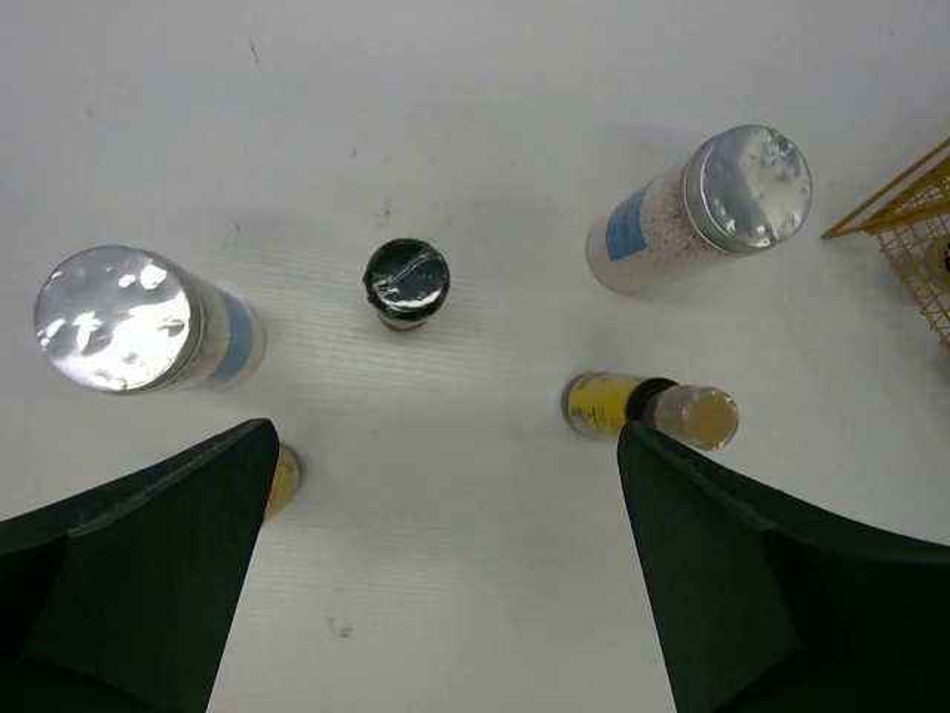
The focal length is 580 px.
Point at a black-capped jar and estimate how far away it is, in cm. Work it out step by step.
Pixel: (407, 281)
Opposite edges: (377, 248), (434, 313)
Apparent size = sqrt((434 - 377)**2 + (313 - 248)**2) = 86 px
Actual size ~ 4.1 cm
Depth = focal length * actual size / apparent size = 580 * 4.1 / 86 = 27.7 cm
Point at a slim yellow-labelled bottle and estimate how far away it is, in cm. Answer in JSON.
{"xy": [653, 410], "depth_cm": 27.5}
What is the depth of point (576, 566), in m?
0.40
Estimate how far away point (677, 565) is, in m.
0.11
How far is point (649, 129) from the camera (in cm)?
41.9
